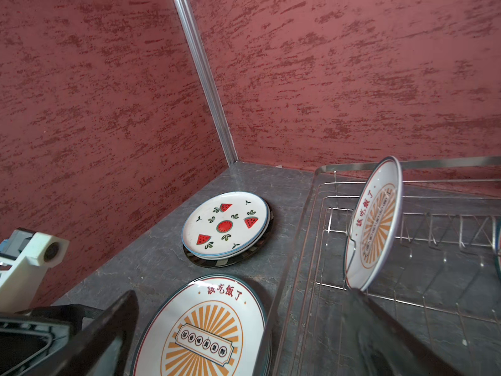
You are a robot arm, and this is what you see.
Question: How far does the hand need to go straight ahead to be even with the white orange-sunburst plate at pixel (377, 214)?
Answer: 0.185 meters

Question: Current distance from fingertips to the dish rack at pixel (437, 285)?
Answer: 0.355 meters

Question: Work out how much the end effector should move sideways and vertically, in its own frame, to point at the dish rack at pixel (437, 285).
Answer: 0.282 meters right, then 0.166 meters down

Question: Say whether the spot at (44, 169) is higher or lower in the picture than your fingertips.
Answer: higher

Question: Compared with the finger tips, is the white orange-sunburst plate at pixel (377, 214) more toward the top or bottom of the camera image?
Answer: top

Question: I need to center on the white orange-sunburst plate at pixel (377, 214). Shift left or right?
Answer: right

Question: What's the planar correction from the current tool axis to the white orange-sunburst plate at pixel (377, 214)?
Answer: 0.200 meters right, then 0.086 meters down

